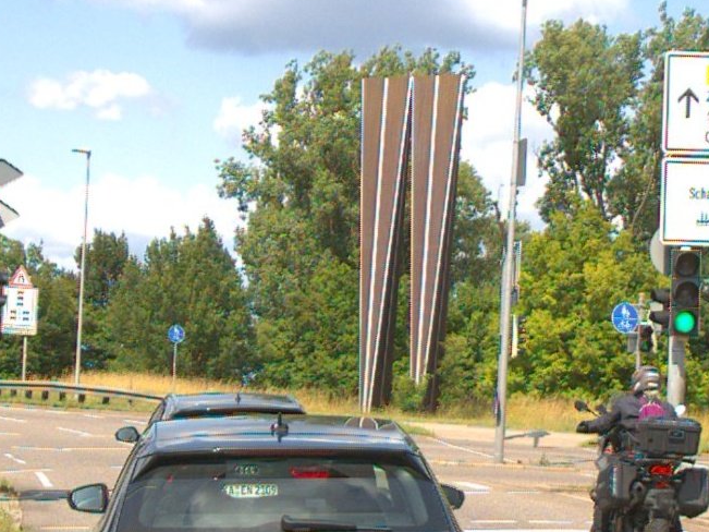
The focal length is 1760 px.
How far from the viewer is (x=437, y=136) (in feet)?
212

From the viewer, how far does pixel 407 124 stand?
65476 millimetres

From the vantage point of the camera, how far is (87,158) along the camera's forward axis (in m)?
60.4

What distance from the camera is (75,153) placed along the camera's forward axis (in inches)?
2361

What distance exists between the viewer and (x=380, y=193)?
214 ft

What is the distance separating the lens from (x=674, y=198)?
23879 mm

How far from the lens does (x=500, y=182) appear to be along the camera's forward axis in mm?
44056
